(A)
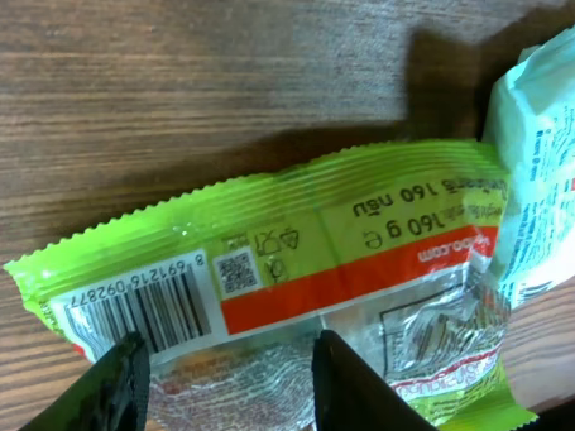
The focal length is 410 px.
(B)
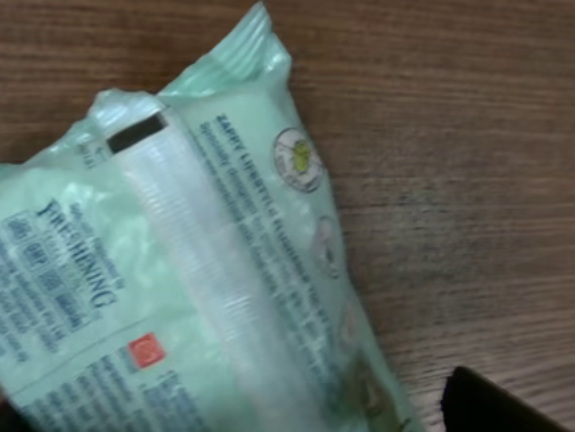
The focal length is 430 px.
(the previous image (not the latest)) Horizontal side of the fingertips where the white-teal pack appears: right
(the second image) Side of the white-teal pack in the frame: left.
